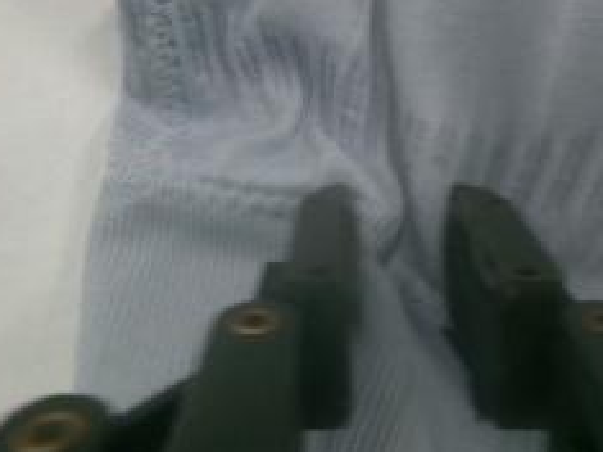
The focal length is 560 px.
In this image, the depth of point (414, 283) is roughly 4.7 in.
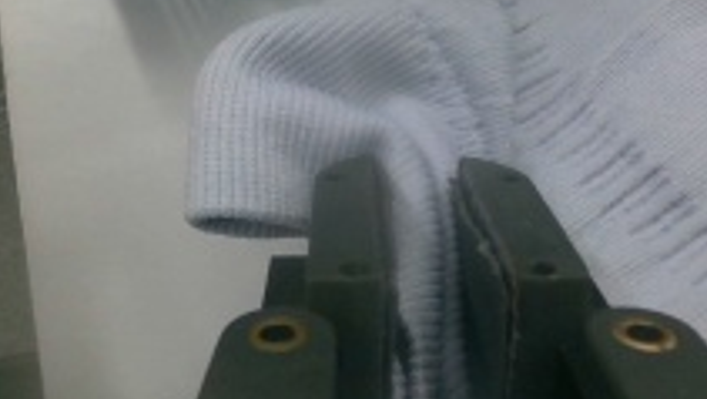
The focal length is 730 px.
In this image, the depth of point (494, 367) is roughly 3.3 in.
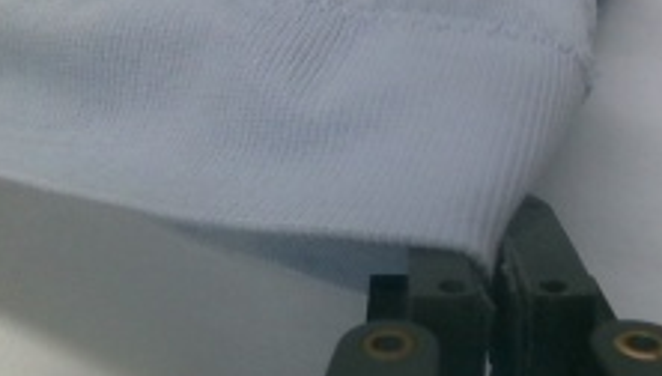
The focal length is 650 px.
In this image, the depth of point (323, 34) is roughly 5.4 in.
